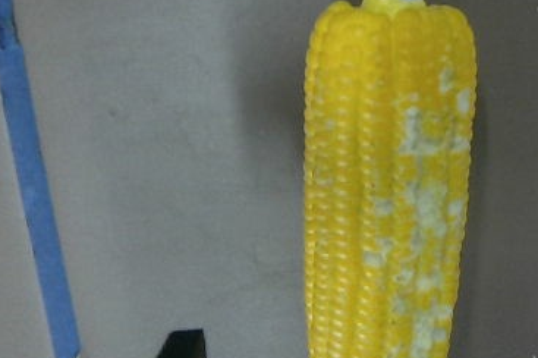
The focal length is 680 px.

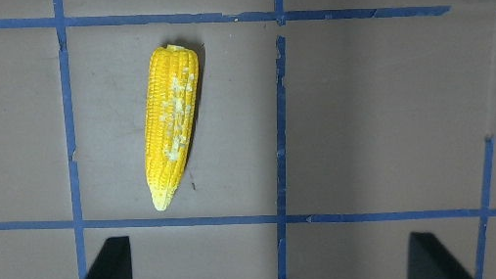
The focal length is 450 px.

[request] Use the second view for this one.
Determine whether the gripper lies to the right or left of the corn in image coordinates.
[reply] right
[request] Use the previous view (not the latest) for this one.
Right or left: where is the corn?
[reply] right
